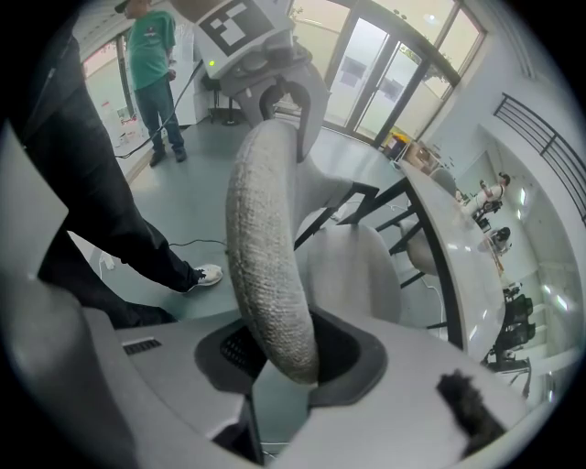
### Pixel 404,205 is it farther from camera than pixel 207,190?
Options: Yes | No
Yes

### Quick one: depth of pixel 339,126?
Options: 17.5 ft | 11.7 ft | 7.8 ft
7.8 ft

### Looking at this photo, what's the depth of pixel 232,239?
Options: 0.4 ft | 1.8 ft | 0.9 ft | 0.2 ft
0.2 ft

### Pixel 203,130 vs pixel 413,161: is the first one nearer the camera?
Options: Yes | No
Yes

